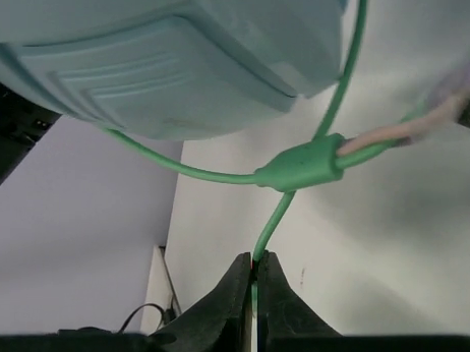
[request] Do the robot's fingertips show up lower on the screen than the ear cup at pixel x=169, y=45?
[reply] yes
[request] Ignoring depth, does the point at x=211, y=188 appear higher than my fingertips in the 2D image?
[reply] yes
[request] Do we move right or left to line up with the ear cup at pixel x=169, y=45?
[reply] left
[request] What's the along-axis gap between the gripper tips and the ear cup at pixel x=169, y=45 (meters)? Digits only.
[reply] 0.008
